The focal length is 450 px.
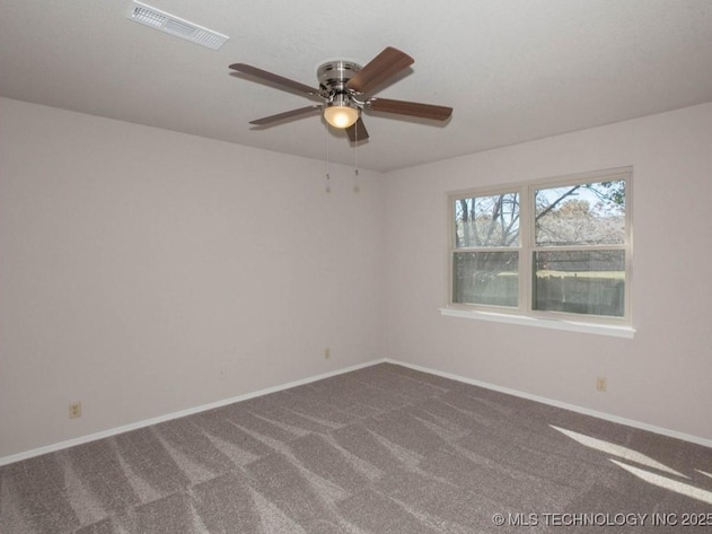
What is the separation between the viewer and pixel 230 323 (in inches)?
174

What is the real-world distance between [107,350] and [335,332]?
244 cm

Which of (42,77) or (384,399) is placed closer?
(42,77)

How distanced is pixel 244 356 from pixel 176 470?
151 cm

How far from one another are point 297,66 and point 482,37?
108 cm

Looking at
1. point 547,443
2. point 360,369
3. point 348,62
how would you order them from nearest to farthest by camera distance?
point 348,62
point 547,443
point 360,369

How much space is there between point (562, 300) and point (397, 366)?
215 cm

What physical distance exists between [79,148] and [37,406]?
198 cm

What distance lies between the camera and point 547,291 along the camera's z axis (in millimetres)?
4408

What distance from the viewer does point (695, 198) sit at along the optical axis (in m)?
3.44

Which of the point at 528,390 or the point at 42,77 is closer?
the point at 42,77

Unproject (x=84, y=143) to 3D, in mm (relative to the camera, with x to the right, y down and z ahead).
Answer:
(-2130, -963, 3540)

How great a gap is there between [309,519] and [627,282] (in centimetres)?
317

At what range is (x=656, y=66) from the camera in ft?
9.00

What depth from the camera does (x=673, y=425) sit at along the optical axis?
3561 mm

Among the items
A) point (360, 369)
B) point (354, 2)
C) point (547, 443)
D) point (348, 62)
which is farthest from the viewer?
point (360, 369)

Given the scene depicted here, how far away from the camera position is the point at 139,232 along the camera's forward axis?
3824 millimetres

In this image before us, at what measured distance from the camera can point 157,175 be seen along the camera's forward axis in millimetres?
3922

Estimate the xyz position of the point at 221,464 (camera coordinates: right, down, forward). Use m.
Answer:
(-0.94, 1.38, 3.15)

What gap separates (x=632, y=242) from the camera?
12.4 ft

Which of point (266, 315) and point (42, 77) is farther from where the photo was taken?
point (266, 315)

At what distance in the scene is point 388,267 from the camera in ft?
19.2

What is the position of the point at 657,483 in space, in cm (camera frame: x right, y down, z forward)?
(193, 139, 289)
